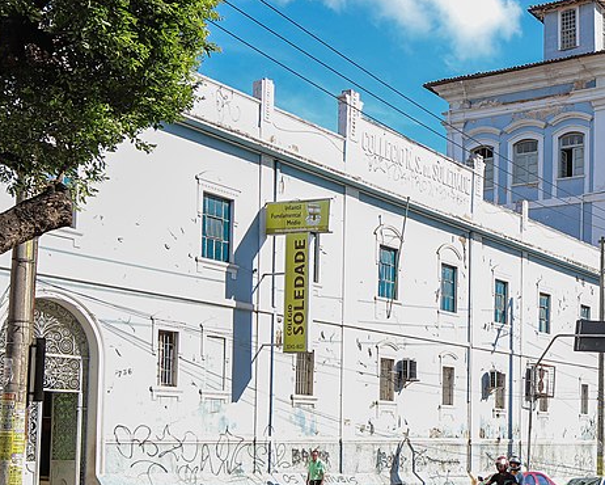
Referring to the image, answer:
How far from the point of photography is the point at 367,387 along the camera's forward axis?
98.3 feet

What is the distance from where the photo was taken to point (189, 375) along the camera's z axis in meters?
23.9

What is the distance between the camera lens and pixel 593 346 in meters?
39.1

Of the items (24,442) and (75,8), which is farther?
(24,442)

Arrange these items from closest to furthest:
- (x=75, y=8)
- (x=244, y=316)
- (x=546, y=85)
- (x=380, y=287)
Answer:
(x=75, y=8), (x=244, y=316), (x=380, y=287), (x=546, y=85)

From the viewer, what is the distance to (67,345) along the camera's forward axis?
21.6 m

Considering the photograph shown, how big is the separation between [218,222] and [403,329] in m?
8.70

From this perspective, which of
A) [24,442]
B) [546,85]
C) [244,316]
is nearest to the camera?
[24,442]

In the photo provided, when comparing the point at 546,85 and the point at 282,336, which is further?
the point at 546,85

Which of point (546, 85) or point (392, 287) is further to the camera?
point (546, 85)

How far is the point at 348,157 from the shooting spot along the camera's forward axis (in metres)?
29.8

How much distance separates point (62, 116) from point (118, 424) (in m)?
10.1

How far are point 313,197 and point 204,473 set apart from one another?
8.02 m

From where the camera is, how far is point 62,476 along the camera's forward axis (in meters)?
21.8

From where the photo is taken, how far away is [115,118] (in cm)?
1363

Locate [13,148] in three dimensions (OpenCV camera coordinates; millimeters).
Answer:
(-3485, -1127, 13522)

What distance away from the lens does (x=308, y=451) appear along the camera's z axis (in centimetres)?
2717

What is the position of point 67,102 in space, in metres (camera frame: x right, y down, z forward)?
(-2.73, -1.62, 13.04)

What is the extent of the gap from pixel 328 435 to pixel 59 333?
356 inches

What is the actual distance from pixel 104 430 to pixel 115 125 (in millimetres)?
9798

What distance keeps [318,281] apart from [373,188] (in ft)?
12.3

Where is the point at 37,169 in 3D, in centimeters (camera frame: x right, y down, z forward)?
(-336, -92, 1418)

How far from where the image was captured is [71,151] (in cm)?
1385
